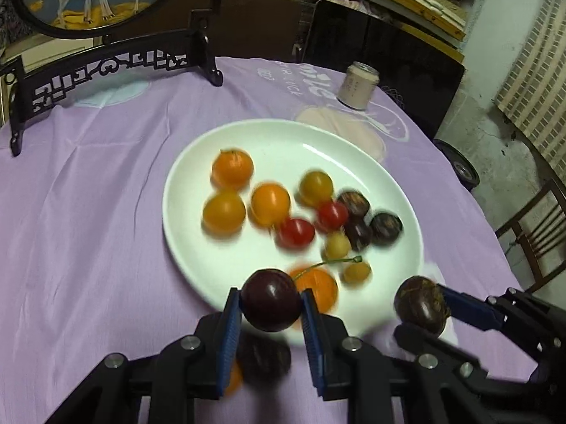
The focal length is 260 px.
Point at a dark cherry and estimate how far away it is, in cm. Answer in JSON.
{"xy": [270, 305], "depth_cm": 10.6}
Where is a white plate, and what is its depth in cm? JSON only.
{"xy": [270, 140], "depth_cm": 29.8}
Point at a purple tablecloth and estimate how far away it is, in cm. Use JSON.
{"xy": [61, 236], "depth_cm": 18.5}
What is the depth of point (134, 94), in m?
0.350
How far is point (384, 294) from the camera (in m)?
0.212
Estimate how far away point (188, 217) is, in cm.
21.2
